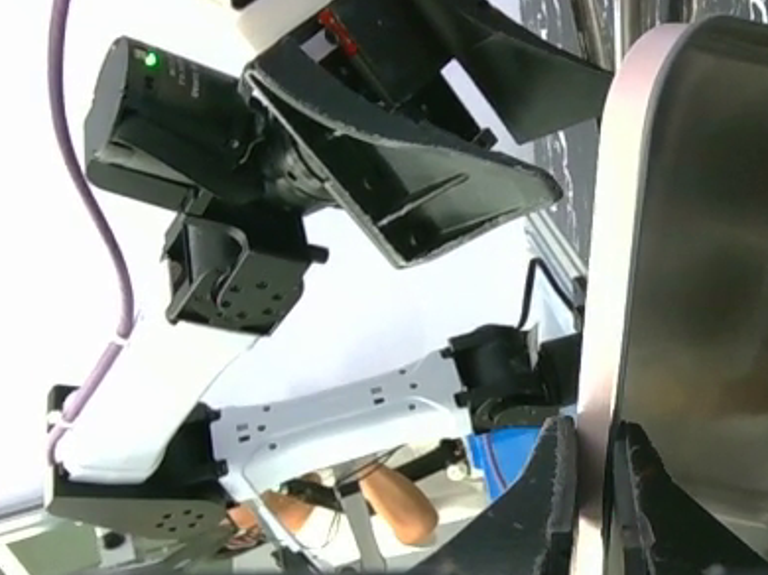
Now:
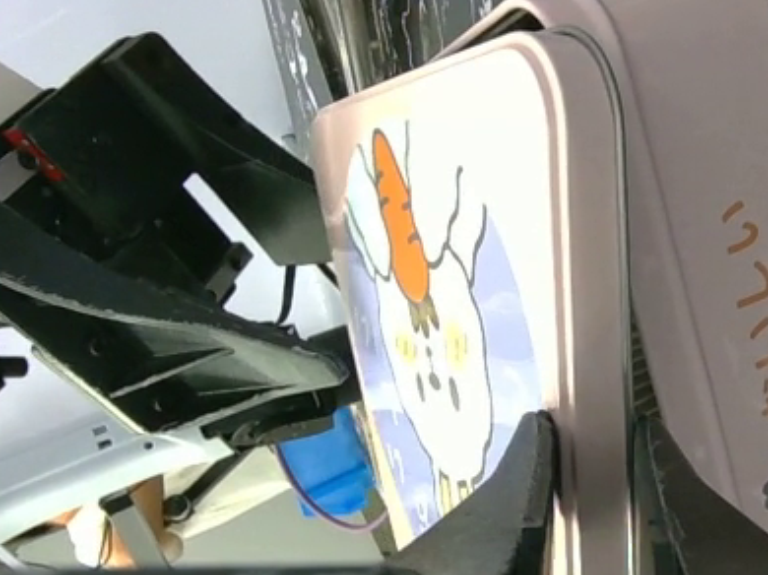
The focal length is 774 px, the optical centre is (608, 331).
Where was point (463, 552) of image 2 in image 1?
on the gripper
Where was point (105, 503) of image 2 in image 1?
[340, 486]
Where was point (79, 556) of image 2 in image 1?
[315, 530]
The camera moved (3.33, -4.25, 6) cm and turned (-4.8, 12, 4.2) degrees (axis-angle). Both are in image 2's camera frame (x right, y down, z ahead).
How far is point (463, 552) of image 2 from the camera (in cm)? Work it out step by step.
Same point in image 1: it moves with the camera, so can't triangulate
Estimated depth ≈ 8.2 cm
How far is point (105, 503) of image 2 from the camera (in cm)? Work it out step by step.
Same point in image 1: (340, 486)
Lens distortion: too large to triangulate
Estimated depth ≈ 88.7 cm
